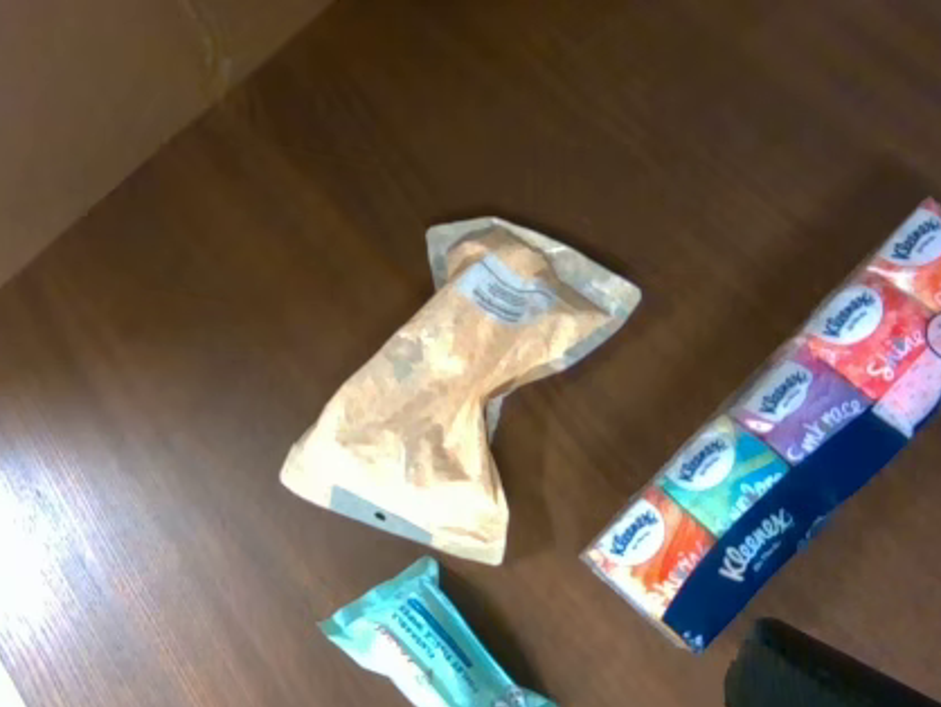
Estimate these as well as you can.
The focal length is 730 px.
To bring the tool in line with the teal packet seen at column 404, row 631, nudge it right.
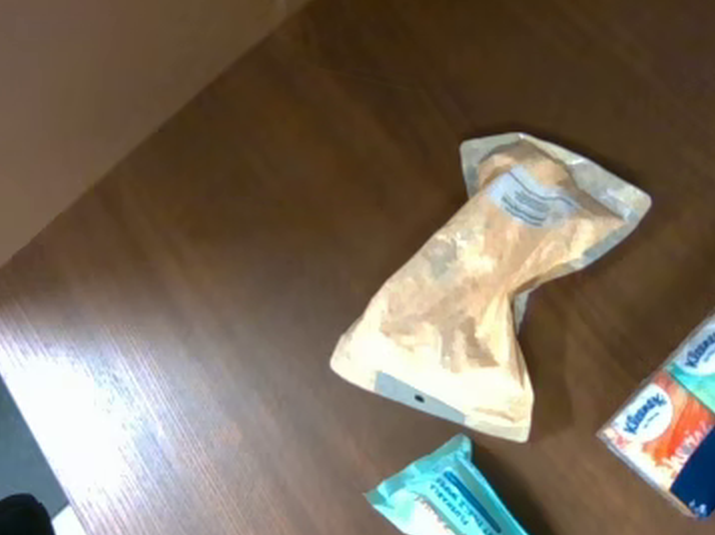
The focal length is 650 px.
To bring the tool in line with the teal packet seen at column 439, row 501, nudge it right.
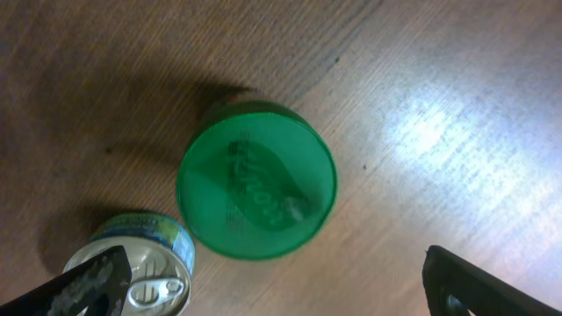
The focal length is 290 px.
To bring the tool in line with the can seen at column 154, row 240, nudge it left.
